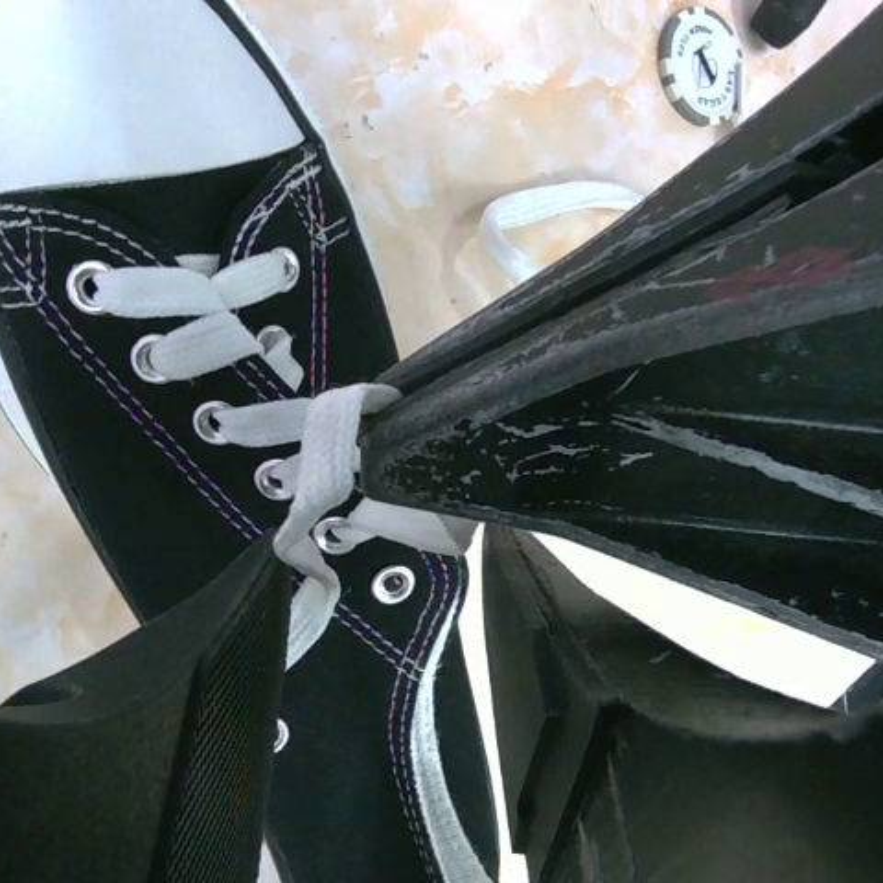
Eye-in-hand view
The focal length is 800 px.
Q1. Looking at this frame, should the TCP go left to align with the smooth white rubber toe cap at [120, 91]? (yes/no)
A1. yes

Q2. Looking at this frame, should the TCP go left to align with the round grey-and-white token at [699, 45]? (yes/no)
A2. no

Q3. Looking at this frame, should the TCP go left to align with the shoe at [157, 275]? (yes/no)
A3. yes

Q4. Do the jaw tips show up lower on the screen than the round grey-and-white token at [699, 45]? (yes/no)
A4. Yes.

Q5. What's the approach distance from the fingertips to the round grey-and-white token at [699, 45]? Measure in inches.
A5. Approximately 7.9 in.

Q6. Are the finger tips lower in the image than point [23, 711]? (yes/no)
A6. No.

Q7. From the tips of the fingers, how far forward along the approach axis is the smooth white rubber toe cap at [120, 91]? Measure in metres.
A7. Around 0.065 m forward.

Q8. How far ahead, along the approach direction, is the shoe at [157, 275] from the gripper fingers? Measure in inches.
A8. 1.4 in ahead.

